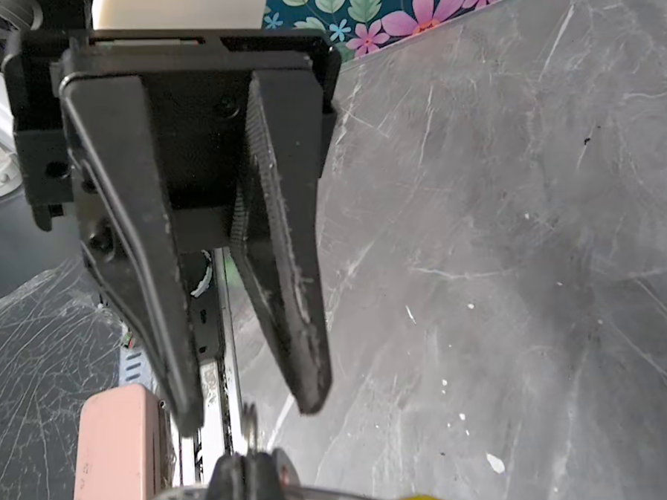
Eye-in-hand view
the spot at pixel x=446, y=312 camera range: 48.1 centimetres
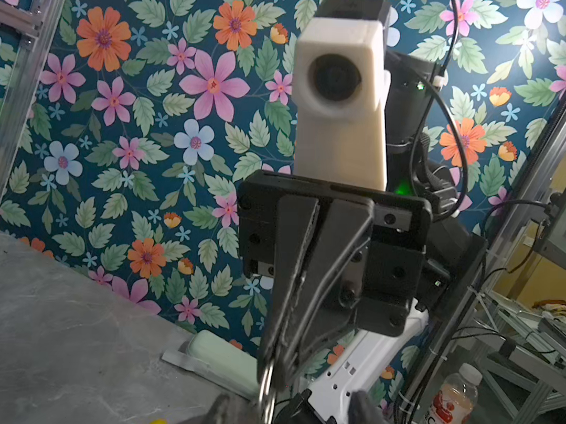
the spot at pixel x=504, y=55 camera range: 64.6 centimetres
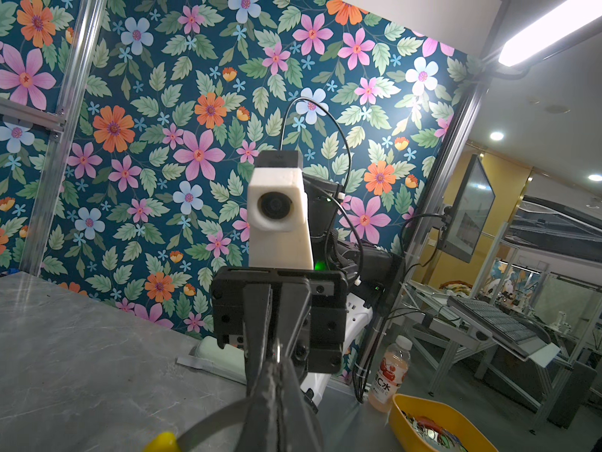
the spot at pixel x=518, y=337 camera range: 55.8 centimetres
